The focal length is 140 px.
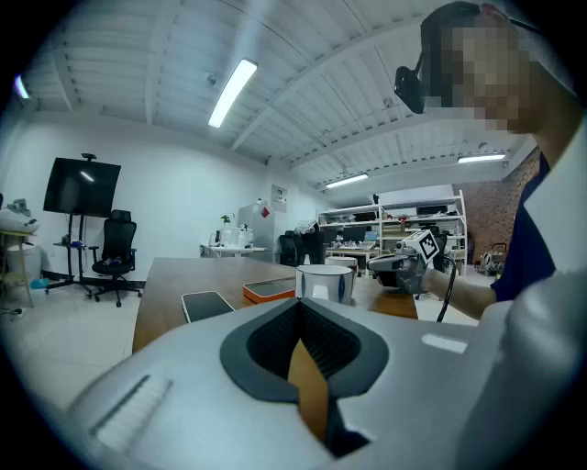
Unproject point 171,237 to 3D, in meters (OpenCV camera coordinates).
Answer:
(-2.014, 0.111, 1.821)

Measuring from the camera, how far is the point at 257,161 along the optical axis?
307.1 cm

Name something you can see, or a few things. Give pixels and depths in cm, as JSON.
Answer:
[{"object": "cup", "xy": [324, 283], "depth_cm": 14.9}]

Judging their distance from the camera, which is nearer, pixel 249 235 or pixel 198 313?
pixel 198 313

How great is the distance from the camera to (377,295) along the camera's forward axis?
309 mm

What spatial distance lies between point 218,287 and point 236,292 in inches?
2.33

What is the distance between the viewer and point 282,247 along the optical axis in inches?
120.92

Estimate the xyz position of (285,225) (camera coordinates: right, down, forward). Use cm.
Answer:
(-24.7, -12.9, 342.5)

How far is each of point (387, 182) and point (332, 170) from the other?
166.5cm

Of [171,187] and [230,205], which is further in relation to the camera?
[230,205]

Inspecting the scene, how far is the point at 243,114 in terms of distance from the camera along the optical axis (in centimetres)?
188.9

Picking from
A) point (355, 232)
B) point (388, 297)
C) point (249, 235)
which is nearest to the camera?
point (388, 297)

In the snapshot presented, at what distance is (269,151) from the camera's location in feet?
9.928

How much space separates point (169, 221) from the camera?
1.792 m

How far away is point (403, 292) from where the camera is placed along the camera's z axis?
29.4 cm

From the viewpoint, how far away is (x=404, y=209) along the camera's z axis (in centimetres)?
334.8

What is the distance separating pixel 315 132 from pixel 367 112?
1012 millimetres

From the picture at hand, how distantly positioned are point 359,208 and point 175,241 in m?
4.162
